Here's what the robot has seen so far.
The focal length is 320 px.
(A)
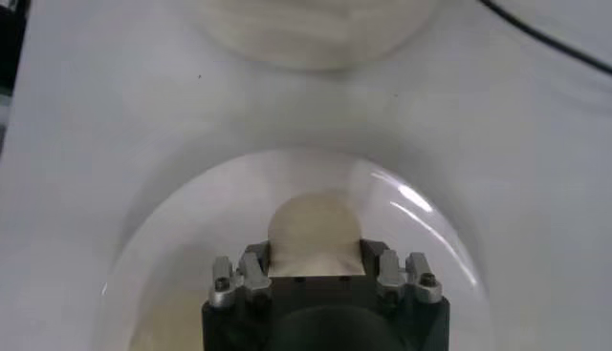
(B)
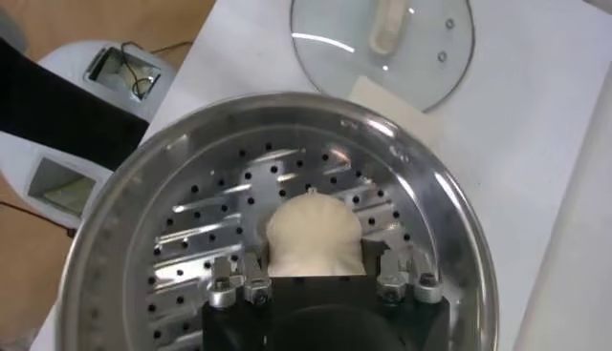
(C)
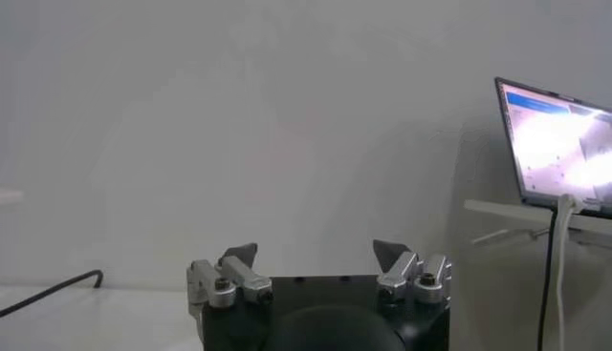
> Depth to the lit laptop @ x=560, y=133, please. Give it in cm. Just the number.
61.0
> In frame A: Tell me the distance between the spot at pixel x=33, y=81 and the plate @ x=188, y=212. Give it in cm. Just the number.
19.4
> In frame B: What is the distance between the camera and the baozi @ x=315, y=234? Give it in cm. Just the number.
23.0
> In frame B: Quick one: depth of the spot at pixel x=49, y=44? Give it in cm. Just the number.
126.3
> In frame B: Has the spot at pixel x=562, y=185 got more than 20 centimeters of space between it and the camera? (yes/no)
Yes.
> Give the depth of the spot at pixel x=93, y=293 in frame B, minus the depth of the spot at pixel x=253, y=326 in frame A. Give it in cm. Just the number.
9.3
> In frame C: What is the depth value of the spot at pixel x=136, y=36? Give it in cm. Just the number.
49.3
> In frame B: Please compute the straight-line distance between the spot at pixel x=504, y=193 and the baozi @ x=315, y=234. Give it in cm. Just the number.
36.3
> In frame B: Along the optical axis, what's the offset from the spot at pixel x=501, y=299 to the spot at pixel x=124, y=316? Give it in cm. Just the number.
-18.3
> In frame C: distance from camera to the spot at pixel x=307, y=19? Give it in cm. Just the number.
55.8
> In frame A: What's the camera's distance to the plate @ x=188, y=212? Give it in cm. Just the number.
26.8
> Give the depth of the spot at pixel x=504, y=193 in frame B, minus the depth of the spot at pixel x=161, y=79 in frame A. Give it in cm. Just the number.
16.1
